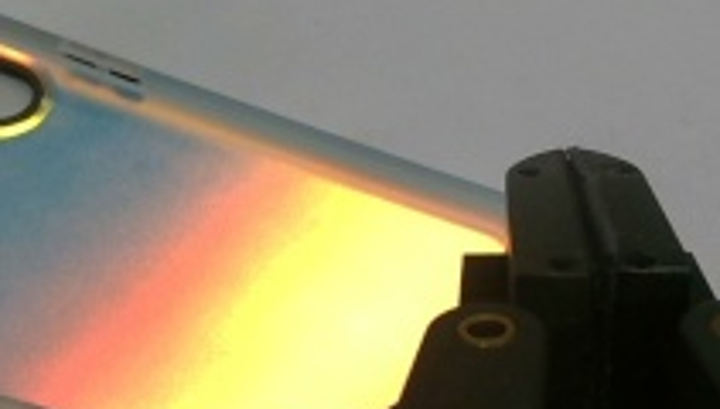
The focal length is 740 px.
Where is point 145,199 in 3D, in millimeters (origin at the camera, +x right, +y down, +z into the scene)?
(-43, -1, 163)

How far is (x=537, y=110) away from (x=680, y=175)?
0.139 ft

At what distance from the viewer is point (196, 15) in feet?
0.621

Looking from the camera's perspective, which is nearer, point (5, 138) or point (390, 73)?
point (5, 138)

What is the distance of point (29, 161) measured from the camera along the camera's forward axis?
0.163m

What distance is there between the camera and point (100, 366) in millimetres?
145

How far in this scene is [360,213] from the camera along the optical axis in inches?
6.62

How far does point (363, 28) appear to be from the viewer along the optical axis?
0.641 ft

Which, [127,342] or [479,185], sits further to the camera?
[479,185]

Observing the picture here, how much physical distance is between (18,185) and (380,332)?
78 mm

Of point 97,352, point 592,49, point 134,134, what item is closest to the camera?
point 97,352

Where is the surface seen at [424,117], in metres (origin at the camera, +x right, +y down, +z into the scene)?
(0.017, -0.022, 0.184)

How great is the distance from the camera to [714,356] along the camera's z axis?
0.213ft

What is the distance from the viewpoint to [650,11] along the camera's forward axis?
0.711 feet

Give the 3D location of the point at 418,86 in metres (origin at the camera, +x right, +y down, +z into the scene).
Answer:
(0.016, -0.030, 0.189)

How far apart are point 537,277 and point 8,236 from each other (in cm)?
11.5

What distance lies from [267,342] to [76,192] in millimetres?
50

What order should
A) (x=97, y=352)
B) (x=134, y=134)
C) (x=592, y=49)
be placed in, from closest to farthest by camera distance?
(x=97, y=352)
(x=134, y=134)
(x=592, y=49)

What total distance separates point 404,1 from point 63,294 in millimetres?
112

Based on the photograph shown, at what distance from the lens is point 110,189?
16.3 centimetres

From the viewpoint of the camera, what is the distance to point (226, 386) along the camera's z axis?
0.479 feet

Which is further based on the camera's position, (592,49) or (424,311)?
(592,49)

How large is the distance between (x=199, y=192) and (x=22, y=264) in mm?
35
